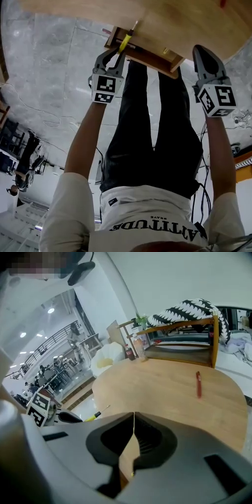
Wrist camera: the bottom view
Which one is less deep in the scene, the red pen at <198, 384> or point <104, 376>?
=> The red pen at <198, 384>
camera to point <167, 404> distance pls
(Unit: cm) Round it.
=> 24 centimeters
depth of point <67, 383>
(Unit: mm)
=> 2434 millimeters
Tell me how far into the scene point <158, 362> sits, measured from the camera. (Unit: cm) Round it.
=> 48 centimeters
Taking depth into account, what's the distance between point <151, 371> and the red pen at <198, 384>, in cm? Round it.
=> 26 centimeters
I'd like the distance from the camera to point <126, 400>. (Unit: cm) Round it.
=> 35 centimeters
